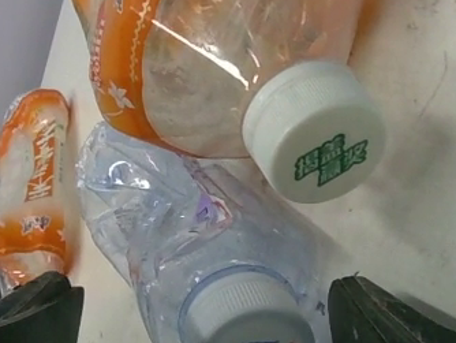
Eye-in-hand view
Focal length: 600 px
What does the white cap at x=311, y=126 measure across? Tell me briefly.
2.8 cm or so.
